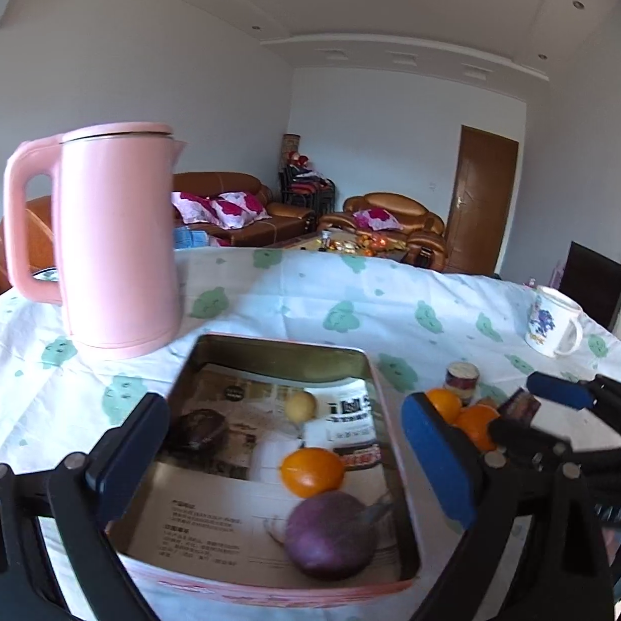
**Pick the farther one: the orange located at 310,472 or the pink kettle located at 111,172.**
the pink kettle

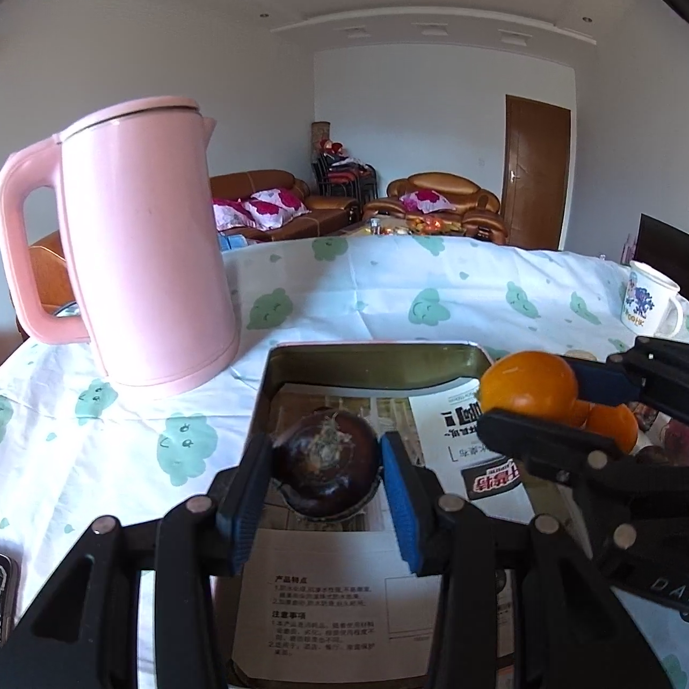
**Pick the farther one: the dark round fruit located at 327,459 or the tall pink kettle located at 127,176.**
the tall pink kettle

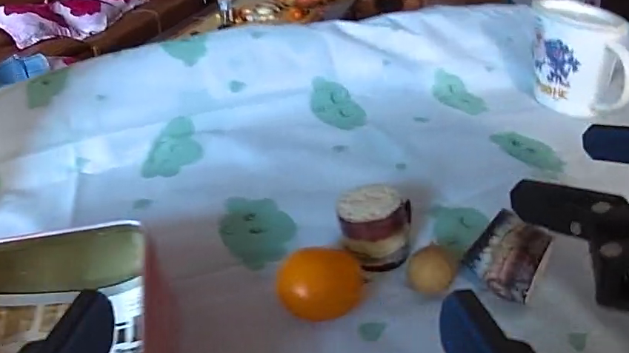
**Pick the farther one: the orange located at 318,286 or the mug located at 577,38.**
the mug

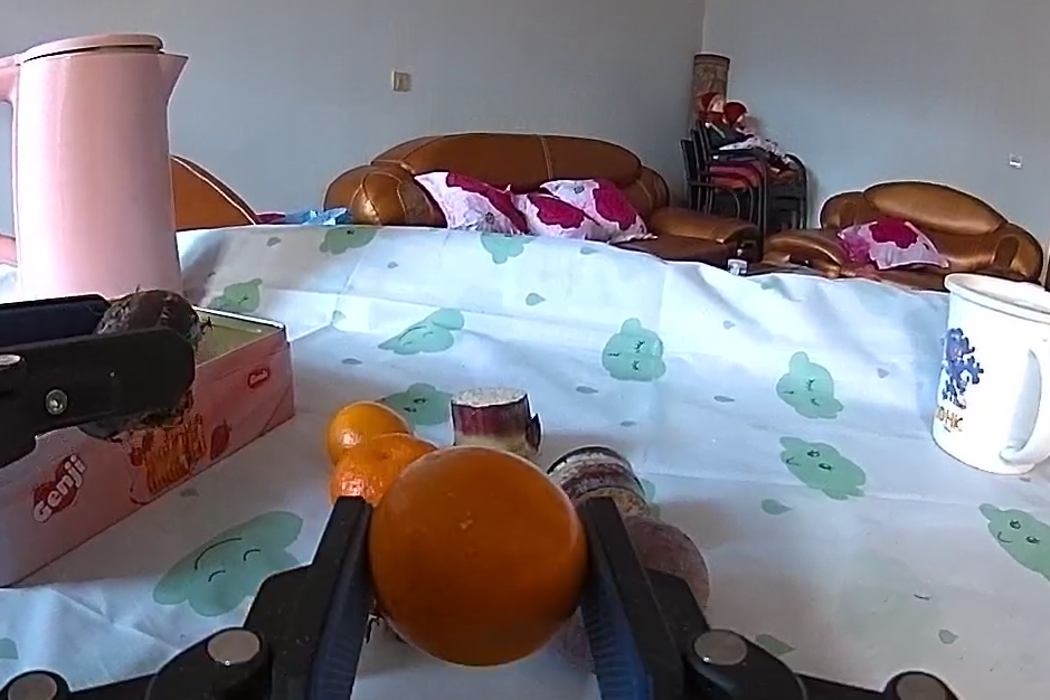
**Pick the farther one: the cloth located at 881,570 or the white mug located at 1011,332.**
the white mug

